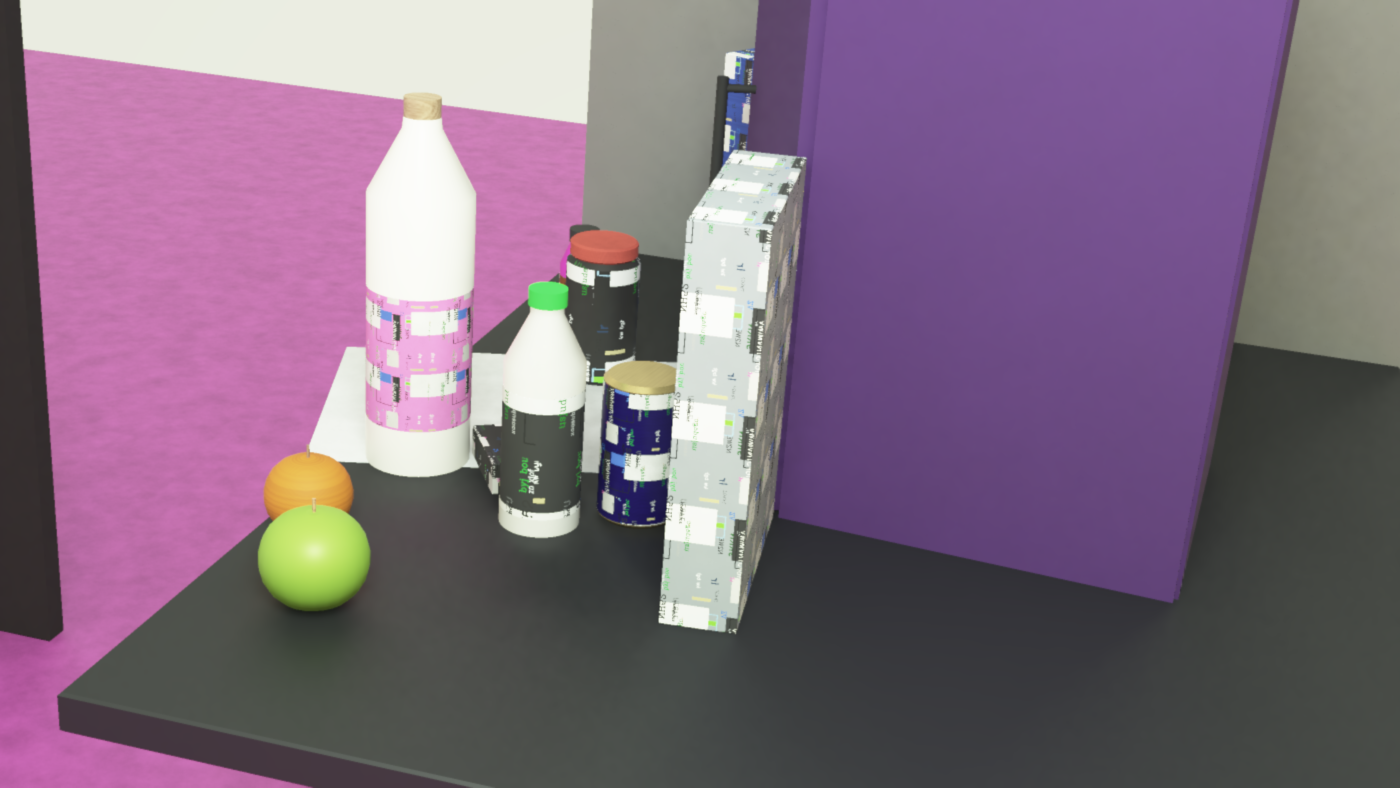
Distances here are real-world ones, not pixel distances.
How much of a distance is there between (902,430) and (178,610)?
0.560 metres

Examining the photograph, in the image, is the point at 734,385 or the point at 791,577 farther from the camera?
the point at 791,577

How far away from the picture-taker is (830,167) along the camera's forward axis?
1.355 metres

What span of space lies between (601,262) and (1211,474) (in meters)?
0.589

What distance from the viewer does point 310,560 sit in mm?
1232

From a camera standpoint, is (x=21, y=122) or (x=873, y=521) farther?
(x=21, y=122)

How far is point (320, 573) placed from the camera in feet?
4.049

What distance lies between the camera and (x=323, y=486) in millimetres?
1349

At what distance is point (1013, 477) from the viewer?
1.387m

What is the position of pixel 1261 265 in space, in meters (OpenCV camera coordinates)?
(0.606, -0.139, 1.931)

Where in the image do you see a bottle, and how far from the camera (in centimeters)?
(419,300), 143.5 centimeters

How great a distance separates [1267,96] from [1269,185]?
2.305 feet

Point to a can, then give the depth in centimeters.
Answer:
(636, 443), 139.9 centimeters

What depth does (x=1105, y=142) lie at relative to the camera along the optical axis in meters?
1.279

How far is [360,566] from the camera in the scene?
1.255 meters

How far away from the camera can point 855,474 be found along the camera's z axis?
1432 mm

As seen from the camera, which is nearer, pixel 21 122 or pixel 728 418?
pixel 728 418

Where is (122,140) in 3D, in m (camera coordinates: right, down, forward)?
(-1.831, -0.804, 5.676)

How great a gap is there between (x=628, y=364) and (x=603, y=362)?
27.0 cm
